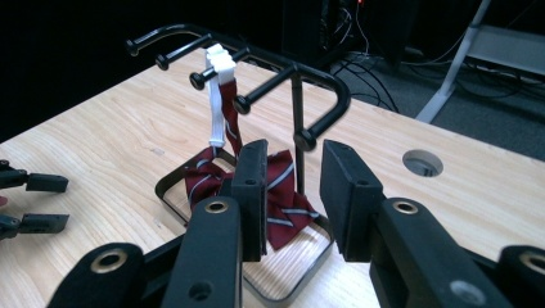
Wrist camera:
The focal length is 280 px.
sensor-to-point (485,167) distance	36 centimeters.
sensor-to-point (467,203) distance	32 centimeters.
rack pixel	(296,96)
